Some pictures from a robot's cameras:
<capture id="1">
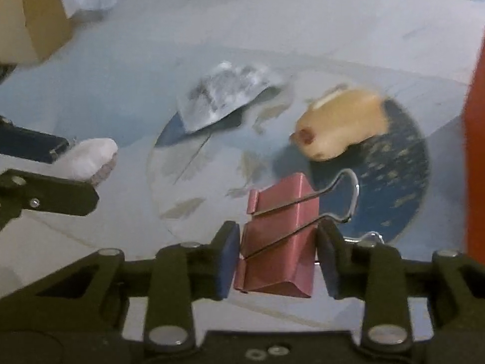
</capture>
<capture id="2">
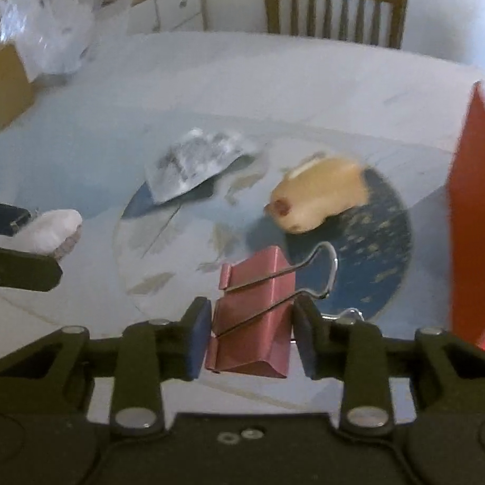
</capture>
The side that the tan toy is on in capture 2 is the right.
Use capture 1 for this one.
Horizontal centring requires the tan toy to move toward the left.
